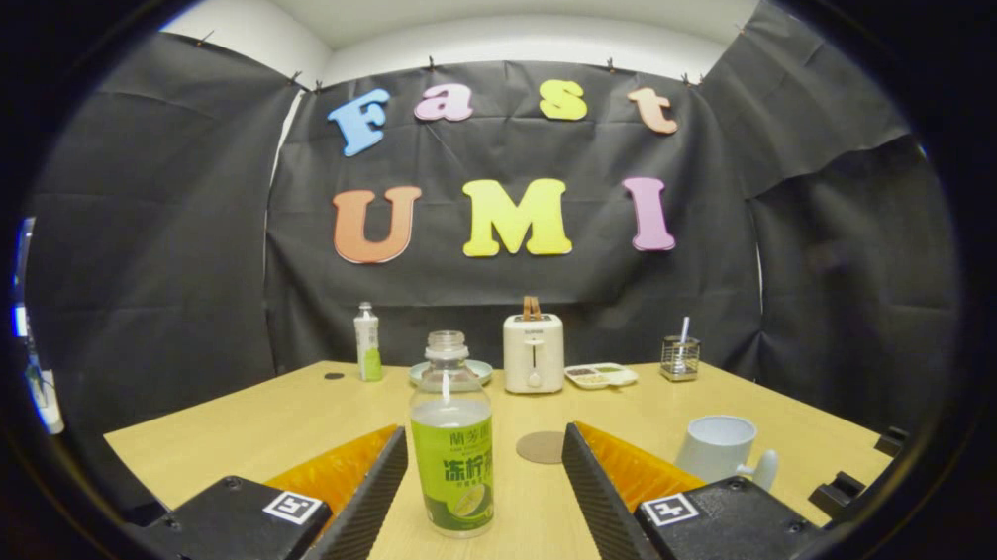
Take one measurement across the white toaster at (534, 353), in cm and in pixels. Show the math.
True span ≈ 11.8 cm
Edge pixels: (504, 353), (563, 353)
Span in the image = 563 - 504 = 59 px
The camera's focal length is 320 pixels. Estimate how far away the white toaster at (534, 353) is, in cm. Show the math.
Distance = focal length × true span / span in the image = 320 × 11.8 / 59 = 64.0 cm
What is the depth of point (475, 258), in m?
0.968
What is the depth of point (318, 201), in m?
0.925
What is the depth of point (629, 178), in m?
0.945
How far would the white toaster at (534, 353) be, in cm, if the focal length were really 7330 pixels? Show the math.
Distance = focal length × true span / span in the image = 7330 × 11.8 / 59 = 1466.0 cm
